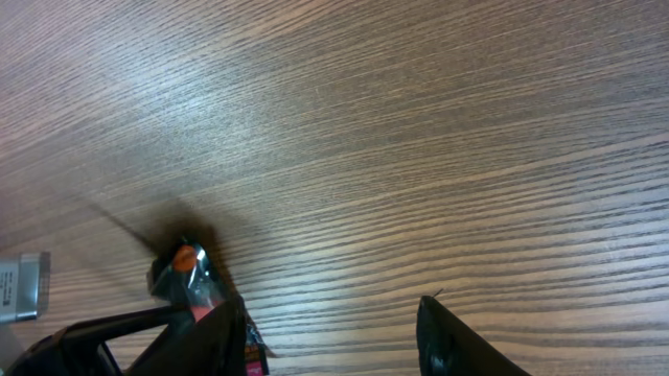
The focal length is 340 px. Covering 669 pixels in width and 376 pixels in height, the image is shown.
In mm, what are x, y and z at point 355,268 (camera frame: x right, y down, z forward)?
(18, 62, 254)

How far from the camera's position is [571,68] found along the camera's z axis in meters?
0.18

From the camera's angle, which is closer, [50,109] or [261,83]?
[261,83]

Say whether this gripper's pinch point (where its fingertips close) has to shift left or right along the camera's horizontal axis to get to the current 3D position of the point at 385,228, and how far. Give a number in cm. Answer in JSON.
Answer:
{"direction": "right", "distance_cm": 3.8}

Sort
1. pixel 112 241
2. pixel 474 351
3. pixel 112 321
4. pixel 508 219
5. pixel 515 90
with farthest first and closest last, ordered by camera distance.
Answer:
pixel 112 241 > pixel 112 321 > pixel 508 219 > pixel 515 90 > pixel 474 351

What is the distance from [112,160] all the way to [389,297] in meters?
0.25

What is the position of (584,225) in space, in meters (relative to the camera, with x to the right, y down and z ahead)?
(0.156, 0.023, 0.207)

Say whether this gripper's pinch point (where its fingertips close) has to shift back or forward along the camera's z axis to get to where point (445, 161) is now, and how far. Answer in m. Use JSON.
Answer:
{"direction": "forward", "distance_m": 0.120}

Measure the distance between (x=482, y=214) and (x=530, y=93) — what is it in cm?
7.8

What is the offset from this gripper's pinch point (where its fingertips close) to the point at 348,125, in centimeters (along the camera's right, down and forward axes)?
(1.2, -7.5, 12.8)

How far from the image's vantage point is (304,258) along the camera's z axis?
262 mm

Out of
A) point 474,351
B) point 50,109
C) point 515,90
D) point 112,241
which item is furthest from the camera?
point 112,241

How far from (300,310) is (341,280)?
48mm

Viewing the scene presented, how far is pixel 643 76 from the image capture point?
17.8cm

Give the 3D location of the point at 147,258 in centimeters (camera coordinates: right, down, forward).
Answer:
(-16.4, 6.4, 30.2)

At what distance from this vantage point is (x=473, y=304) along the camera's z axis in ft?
0.79

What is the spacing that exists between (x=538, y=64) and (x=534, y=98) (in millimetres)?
19

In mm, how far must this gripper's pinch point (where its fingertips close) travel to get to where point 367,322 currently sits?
189

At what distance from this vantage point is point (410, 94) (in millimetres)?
208

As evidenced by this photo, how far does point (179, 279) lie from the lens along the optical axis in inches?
10.64

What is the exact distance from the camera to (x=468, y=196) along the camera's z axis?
0.717ft

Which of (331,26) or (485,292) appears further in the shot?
(485,292)

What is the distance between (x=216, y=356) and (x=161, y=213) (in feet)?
0.79

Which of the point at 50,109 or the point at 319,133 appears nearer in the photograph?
the point at 319,133

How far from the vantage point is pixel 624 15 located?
0.17 metres

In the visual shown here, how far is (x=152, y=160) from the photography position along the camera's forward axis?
268 mm

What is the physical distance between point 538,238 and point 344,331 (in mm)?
160
